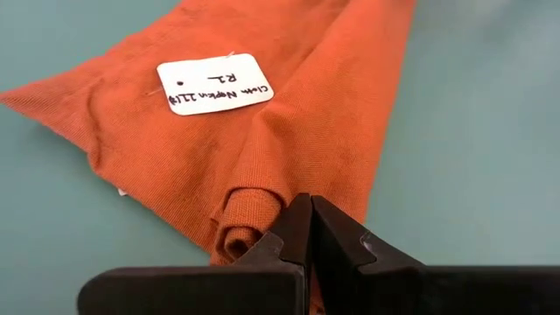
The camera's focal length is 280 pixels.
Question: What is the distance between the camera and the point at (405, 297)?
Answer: 1.5 in.

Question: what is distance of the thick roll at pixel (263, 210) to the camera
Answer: 3.9 in.

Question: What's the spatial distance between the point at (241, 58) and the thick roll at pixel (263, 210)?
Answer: 3.8 in.

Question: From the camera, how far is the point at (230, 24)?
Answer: 6.8 in.

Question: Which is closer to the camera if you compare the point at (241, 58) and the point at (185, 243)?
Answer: The point at (185, 243).

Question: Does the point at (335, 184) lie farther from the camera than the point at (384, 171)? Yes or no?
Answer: No.

